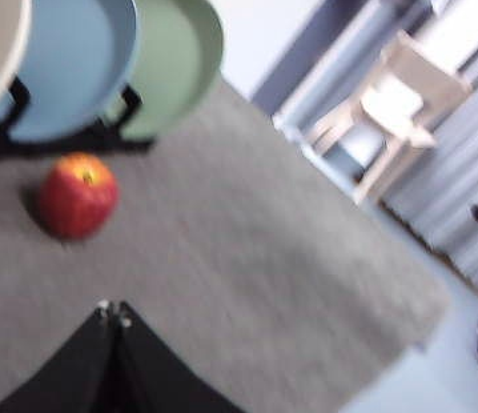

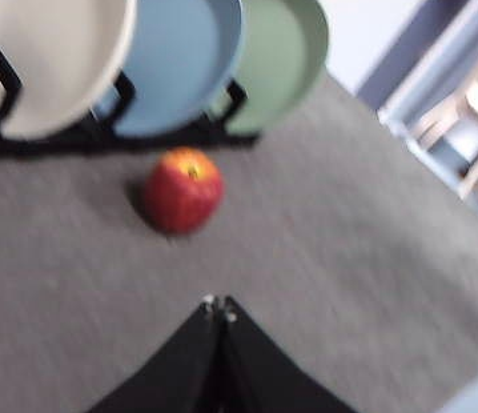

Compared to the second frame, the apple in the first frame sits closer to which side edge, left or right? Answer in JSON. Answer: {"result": "left"}
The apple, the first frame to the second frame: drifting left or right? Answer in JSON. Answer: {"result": "right"}
